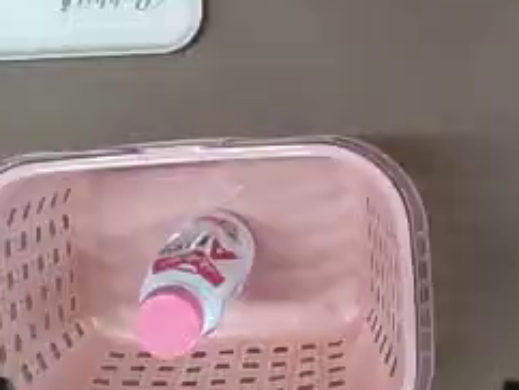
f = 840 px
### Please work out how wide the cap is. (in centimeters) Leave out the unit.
3.8

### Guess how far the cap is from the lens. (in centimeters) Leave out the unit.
47.6

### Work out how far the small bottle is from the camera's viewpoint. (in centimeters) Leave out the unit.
51.9

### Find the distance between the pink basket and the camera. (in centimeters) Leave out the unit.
62.2

